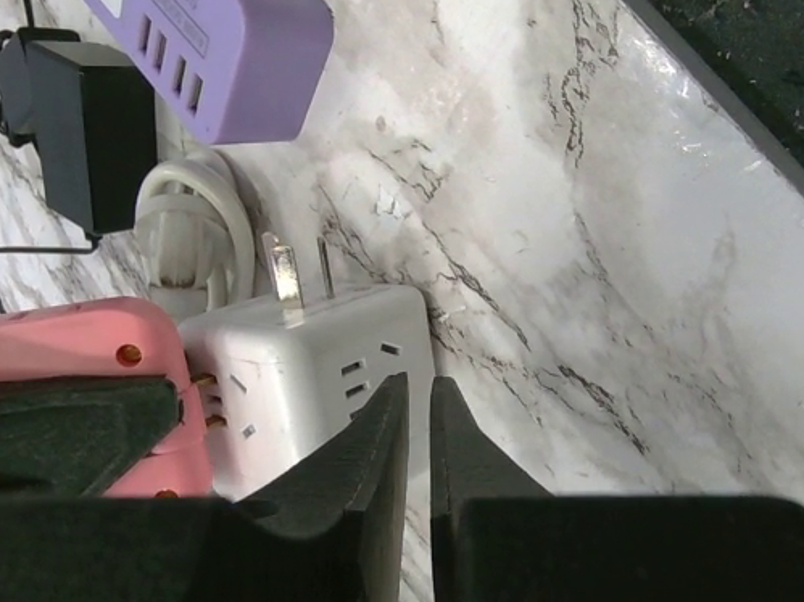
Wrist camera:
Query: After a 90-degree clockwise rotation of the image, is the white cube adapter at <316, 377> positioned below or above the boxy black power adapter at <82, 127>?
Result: below
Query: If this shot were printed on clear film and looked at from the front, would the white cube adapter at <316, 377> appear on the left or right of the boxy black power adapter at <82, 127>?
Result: right
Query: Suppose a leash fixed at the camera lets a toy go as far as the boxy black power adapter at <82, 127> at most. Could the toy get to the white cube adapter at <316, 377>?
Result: yes
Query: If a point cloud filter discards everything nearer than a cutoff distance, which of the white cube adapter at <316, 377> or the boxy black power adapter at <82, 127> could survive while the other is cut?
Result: the boxy black power adapter
